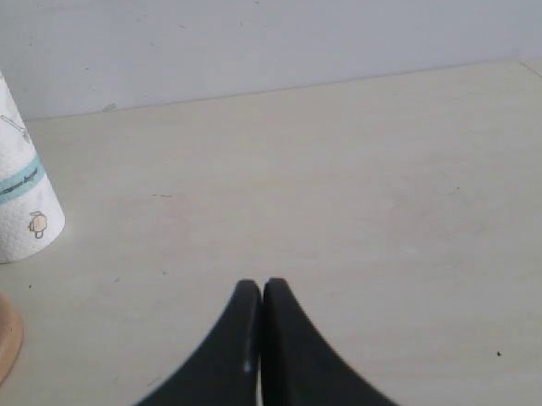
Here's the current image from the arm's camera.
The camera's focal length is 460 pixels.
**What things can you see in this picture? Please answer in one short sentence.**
A patterned white paper towel roll, part of a rounded pinkish-brown object and dark gripper fingers are in view on or above a pale surface beside a whitish wall.

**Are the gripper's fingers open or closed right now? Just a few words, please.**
Closed, or very nearly so.

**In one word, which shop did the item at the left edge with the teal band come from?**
Unknown

**how far is it the spot at pixel (222, 52) to the roll @ (2, 171)
I need it in millimeters. Just the number.**
347

